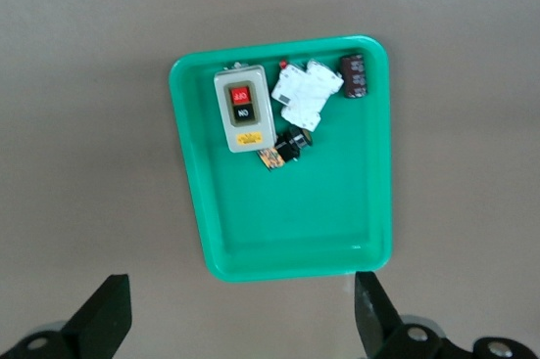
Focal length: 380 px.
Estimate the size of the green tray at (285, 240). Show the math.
Actual size ≈ 26.3 cm
Edge pixels: (186, 172), (390, 149)
Size in the image = sqrt((390 - 186)^2 + (172 - 149)^2) = 205 px
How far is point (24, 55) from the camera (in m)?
0.485
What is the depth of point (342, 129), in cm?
49.8
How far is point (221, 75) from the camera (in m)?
0.435
